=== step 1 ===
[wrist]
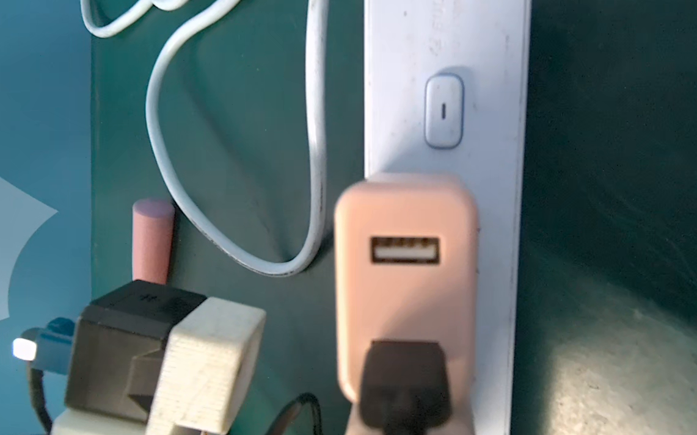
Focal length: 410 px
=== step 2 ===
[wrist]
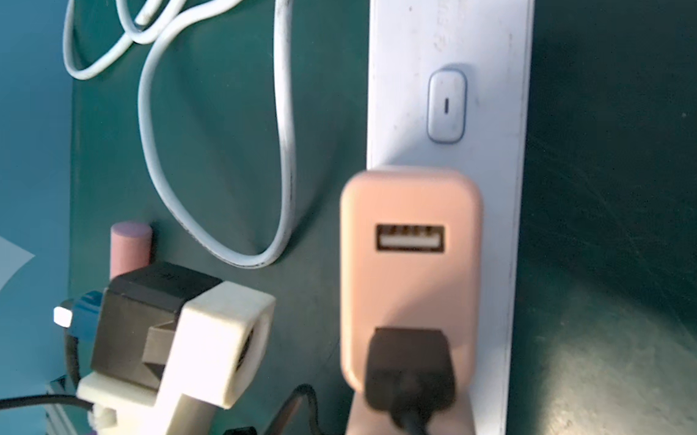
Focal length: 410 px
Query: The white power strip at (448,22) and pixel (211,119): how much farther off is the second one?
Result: 168 mm.
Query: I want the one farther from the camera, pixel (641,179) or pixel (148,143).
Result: Pixel (148,143).
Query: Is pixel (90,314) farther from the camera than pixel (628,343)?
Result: Yes.
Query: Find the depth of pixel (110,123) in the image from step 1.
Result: 402 mm.
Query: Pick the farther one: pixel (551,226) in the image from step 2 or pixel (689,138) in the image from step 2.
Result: Pixel (551,226) in the image from step 2.
